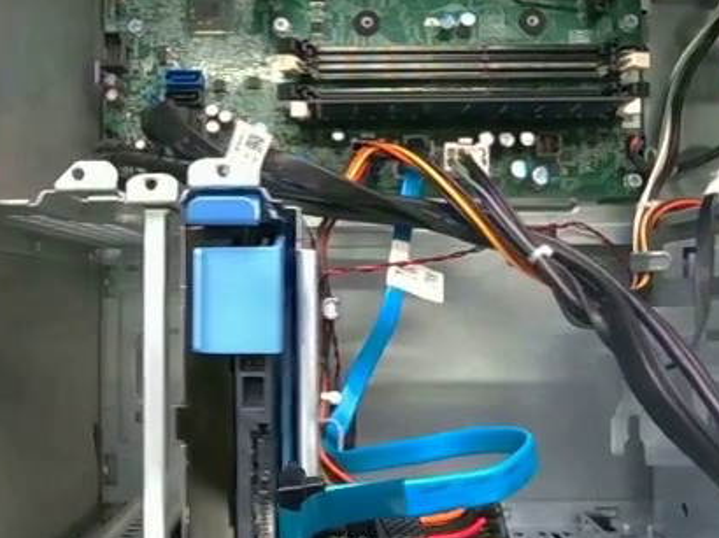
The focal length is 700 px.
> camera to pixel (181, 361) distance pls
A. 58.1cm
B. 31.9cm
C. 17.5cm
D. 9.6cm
C. 17.5cm
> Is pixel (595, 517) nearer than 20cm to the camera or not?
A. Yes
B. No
B. No
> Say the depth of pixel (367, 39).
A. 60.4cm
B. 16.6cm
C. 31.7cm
C. 31.7cm
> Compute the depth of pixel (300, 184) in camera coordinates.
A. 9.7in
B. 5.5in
A. 9.7in
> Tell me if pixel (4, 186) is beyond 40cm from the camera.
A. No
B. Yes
A. No
